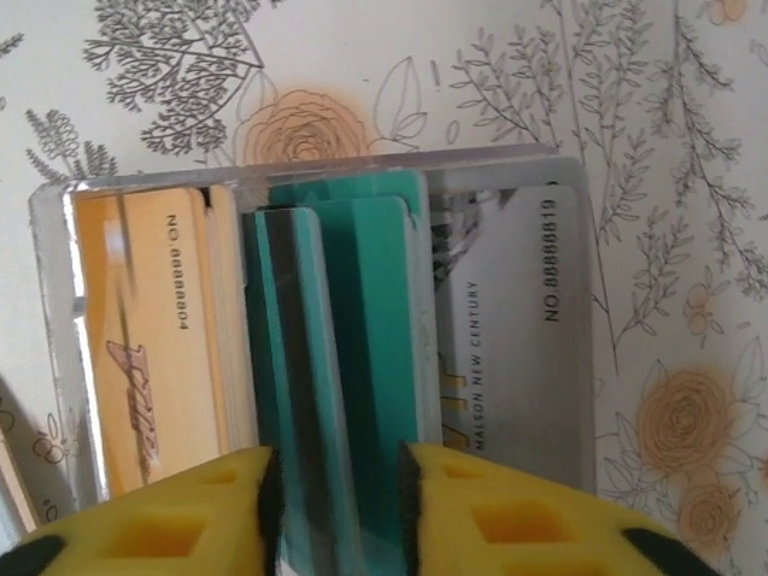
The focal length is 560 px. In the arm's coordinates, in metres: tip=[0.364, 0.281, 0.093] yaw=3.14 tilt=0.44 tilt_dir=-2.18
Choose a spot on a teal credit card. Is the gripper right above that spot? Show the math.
Teal credit card: at (293, 342)
Spot straight below the gripper: (317, 434)
Offset right in the image: about -0.003 m
Offset up in the image: about 0.018 m
Image right, in the arm's axes = (cos(yaw), sin(yaw)) = (cos(3.14), sin(3.14)) = (-1.000, 0.002)
Image up, in the arm's axes = (-sin(yaw), cos(yaw)) = (-0.002, -1.000)
Move = offset right * image right + offset up * image up = -0.003 * (-1.000, 0.002) + 0.018 * (-0.002, -1.000) = (0.003, -0.018) m
Target = tip + move = (0.364, 0.281) + (0.003, -0.018) = (0.367, 0.263) m
Length of the move = sqrt(0.003^2 + (-0.018)^2) = 0.018 m
Lined up (within 0.02 m)? 0.018 < 0.02, so yes
